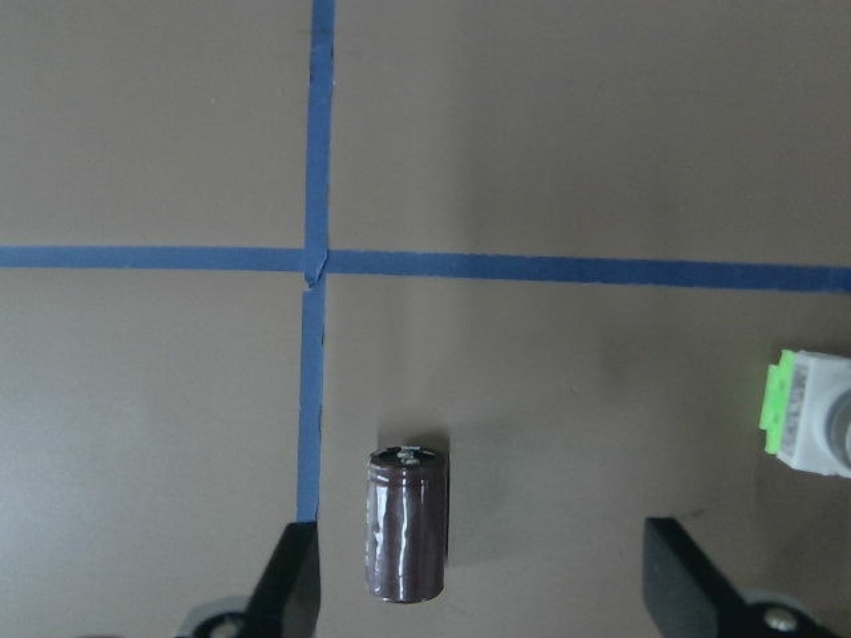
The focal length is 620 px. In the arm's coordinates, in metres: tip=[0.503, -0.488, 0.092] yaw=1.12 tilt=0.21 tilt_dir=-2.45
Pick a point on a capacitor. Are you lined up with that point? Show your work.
Capacitor: at (406, 488)
Spot straight below the gripper: (501, 461)
Error right in the image ≈ -0.033 m
Error up in the image ≈ -0.005 m
Image right, in the arm's axes = (cos(yaw), sin(yaw)) = (cos(1.12), sin(1.12)) = (0.436, 0.900)
Image up, in the arm's axes = (-sin(yaw), cos(yaw)) = (-0.900, 0.436)
Move = error right · image right + error up · image up = -0.033 · (0.436, 0.900) + (-0.005) · (-0.900, 0.436) = (-0.010, -0.032) m
Target = tip + move = (0.503, -0.488) + (-0.010, -0.032) = (0.493, -0.520) m
Length of the move = √((-0.010)² + (-0.032)²) = 0.034 m
Lined up (within 0.02 m)? 0.034 ≥ 0.02, so no
